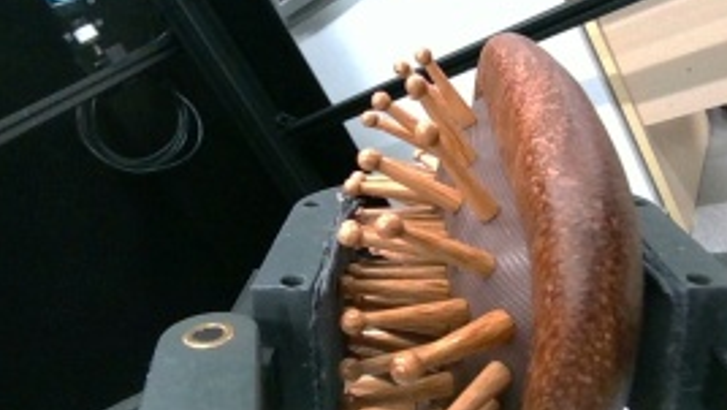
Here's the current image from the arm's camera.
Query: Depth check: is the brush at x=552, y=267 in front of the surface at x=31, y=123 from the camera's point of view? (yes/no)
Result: Yes.
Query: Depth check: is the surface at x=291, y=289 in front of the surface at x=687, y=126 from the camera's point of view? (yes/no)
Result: Yes.
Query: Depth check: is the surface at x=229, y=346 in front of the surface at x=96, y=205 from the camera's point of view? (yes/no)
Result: Yes.
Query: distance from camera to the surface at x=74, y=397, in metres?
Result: 1.26 m.
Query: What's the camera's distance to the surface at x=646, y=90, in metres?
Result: 1.25 m.
